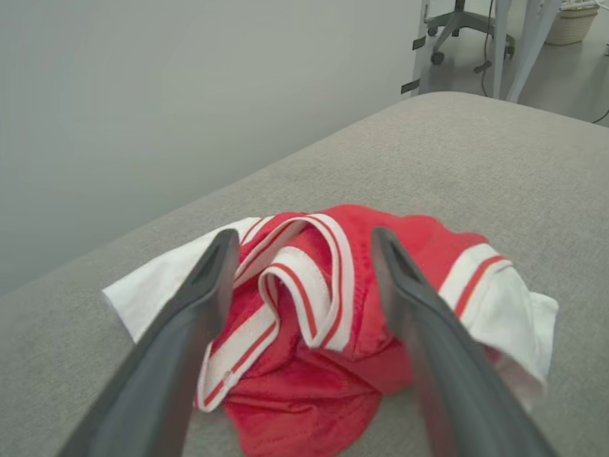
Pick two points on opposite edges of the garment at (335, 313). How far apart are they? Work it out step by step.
Actual size ≈ 11.7 cm
Endpoints: (307, 213), (367, 427)
Size in pixels = √((367 − 307)² + (427 − 213)²) = 222 px
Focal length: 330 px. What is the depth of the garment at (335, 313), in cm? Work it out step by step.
Distance from the camera = focal length × actual size / size in pixels = 330 × 11.7 / 222 = 17.4 cm
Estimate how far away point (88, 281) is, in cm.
26.1
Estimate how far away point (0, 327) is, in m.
0.232
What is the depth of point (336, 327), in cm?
14.4
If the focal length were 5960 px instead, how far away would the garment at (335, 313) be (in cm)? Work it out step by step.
Distance from the camera = focal length × actual size / size in pixels = 5960 × 11.7 / 222 = 314.1 cm
